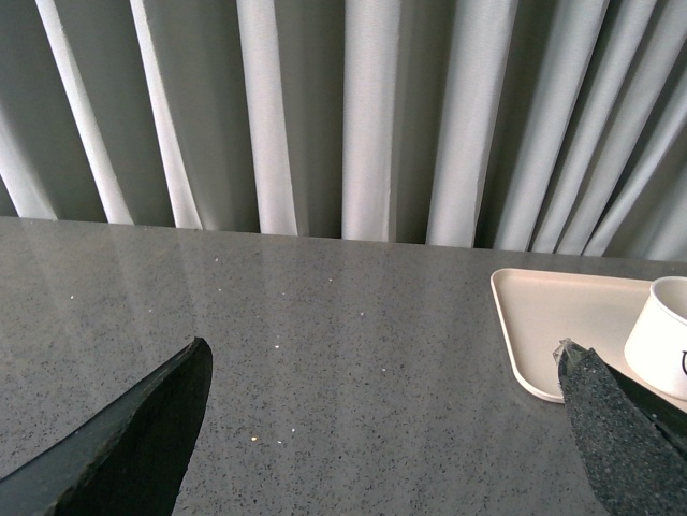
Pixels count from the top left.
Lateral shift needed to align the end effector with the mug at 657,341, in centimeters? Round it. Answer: Right: 27cm
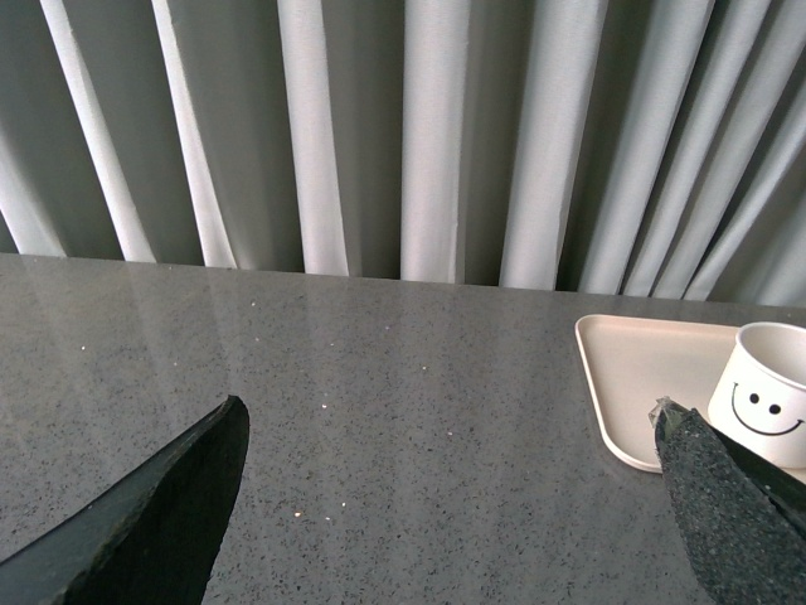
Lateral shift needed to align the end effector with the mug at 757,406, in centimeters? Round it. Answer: Right: 27cm
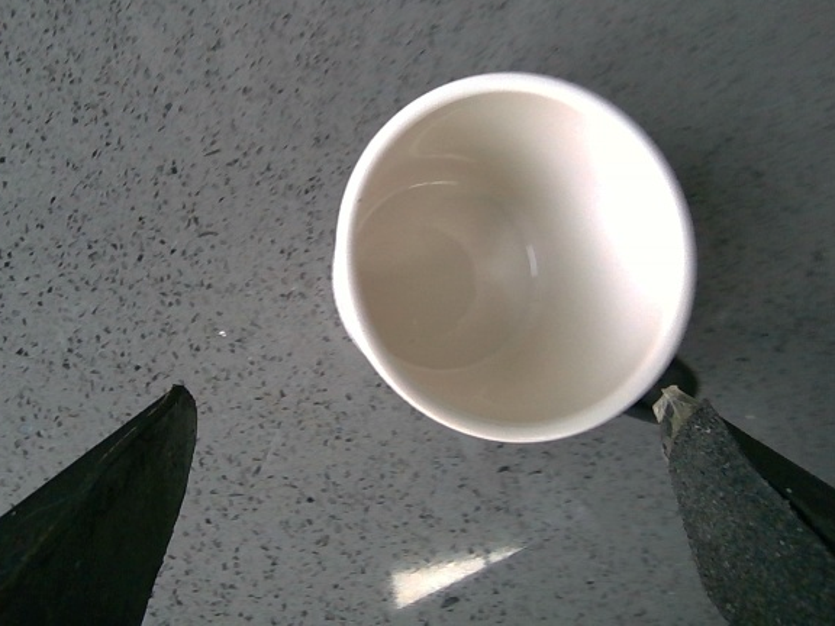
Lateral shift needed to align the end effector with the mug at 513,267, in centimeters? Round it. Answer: Right: 5cm
